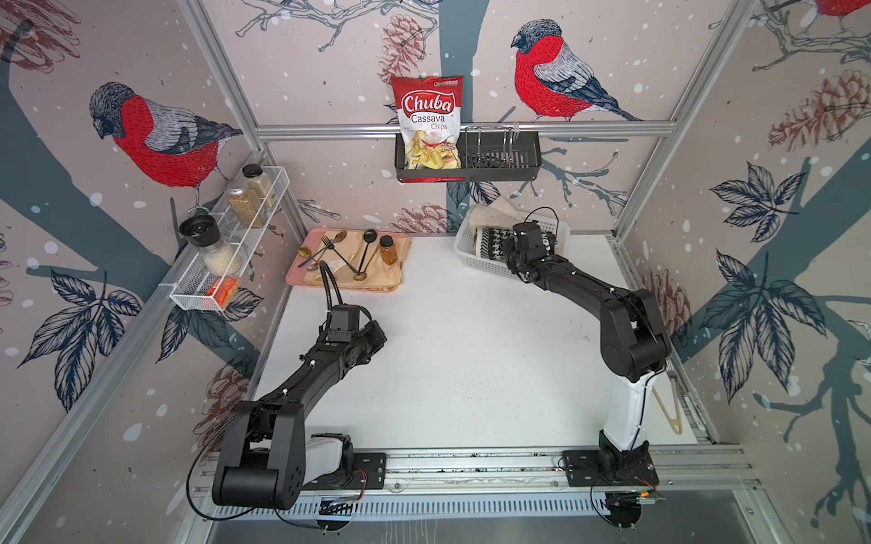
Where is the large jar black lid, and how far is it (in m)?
(202, 231), 0.647 m
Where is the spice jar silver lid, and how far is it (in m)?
(246, 205), 0.763 m
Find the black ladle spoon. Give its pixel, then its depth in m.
(370, 236), 1.216 m
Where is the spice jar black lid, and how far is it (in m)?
(256, 181), 0.817 m
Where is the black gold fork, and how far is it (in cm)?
(326, 242), 120.2 cm
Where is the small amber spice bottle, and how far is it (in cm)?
(389, 255), 109.9 cm
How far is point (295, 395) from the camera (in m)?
0.485
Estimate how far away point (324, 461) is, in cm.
58.7
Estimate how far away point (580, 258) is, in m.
1.156
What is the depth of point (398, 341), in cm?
95.9
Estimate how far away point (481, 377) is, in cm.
89.0
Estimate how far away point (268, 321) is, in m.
1.044
